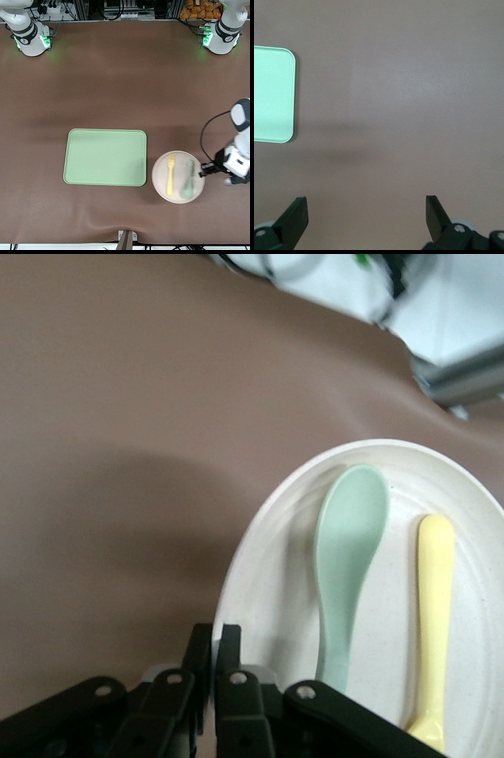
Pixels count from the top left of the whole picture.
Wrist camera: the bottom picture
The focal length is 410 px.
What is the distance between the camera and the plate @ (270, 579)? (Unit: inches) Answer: 6.7 in.
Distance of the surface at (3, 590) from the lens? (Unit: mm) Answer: 256 mm.
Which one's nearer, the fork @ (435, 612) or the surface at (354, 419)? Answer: The fork @ (435, 612).
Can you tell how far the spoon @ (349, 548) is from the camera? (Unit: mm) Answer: 178 mm.
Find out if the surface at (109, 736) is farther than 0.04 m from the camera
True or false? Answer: True.
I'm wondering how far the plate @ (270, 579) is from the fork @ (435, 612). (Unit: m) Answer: 0.092 m.
